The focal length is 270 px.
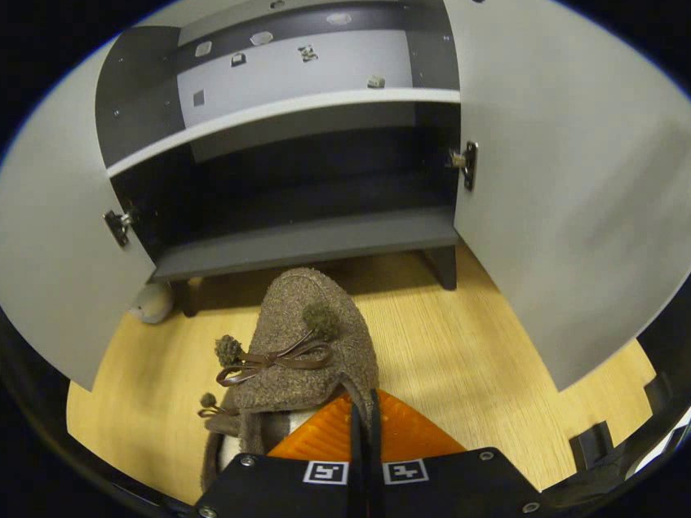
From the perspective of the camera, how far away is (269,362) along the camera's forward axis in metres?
0.139

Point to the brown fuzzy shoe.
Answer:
(298, 354)

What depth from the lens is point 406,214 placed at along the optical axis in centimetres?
37.5

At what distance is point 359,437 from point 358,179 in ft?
1.699

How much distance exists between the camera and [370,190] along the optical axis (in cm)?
46.4

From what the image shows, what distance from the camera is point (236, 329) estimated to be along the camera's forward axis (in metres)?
0.388

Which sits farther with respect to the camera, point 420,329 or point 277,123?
point 277,123

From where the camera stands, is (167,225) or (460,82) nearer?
(460,82)

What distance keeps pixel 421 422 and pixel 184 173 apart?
2.011 feet

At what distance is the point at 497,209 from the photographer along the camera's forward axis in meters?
0.218

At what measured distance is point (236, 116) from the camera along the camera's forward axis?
230 mm

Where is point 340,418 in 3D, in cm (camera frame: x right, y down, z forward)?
(-0.4, 8.5, 10.2)

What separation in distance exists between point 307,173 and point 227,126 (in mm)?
323

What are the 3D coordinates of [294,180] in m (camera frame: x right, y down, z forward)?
(-0.117, -0.200, 0.553)

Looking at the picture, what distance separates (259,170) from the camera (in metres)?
0.534

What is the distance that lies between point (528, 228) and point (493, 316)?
23.7 centimetres

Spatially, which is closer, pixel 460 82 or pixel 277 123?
pixel 460 82

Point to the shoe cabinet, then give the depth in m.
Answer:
(294, 240), 0.357 m

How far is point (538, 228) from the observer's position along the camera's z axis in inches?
6.33
